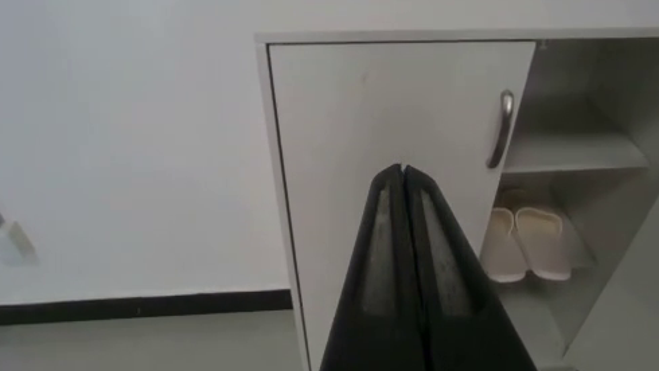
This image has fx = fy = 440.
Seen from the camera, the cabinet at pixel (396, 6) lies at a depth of 40.0 cm.
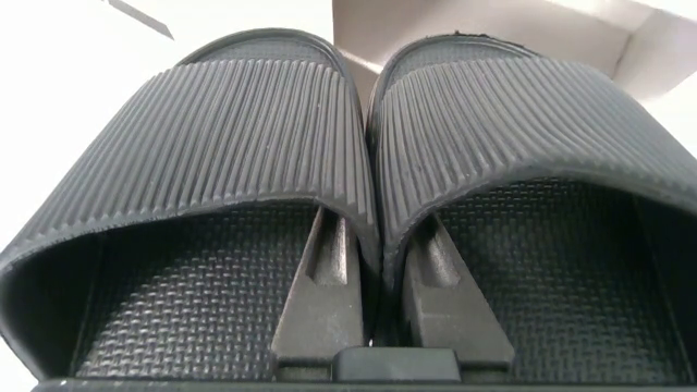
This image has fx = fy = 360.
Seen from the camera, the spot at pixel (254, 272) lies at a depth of 12.7 cm.
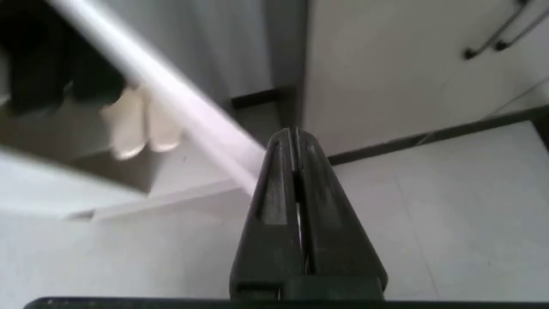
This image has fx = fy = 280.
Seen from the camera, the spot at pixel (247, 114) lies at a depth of 110.9 cm.
